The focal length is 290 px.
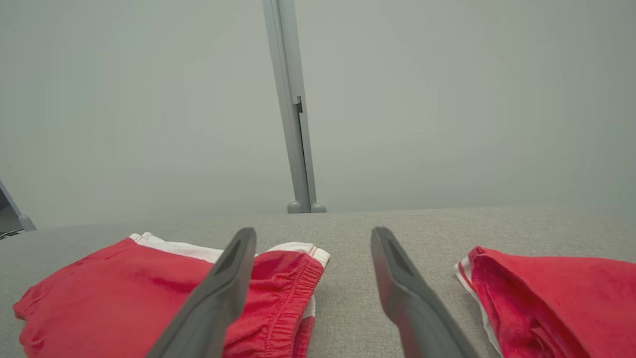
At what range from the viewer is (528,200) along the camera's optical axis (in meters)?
0.674

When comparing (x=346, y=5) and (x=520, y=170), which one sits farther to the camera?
(x=520, y=170)

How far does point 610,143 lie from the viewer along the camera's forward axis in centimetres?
60.5

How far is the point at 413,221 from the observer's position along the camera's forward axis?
1.272 feet

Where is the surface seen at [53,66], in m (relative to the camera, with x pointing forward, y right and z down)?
(0.716, -0.676, -0.289)

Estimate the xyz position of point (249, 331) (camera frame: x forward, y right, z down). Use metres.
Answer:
(0.173, -0.044, 0.098)

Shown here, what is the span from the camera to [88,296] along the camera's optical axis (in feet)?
0.815

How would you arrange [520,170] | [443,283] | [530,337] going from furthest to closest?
1. [520,170]
2. [443,283]
3. [530,337]

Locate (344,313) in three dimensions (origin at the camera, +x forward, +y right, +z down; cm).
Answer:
(23.8, 2.2, 11.6)

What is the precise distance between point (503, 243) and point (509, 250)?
0.51 inches

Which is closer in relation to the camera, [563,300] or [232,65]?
[563,300]

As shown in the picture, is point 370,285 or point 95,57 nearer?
point 370,285

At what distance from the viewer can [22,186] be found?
0.885 meters

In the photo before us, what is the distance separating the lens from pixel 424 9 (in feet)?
1.872

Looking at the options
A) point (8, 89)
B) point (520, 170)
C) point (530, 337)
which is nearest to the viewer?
point (530, 337)

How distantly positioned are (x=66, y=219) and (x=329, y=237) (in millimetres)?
1028

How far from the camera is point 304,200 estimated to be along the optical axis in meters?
0.780

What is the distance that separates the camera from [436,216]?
40.1cm

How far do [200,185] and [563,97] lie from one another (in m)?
0.865

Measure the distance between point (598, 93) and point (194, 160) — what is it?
91.4cm

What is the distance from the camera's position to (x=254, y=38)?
64.0 cm

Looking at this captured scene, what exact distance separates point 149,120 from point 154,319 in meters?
0.661

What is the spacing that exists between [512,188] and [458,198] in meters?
0.118
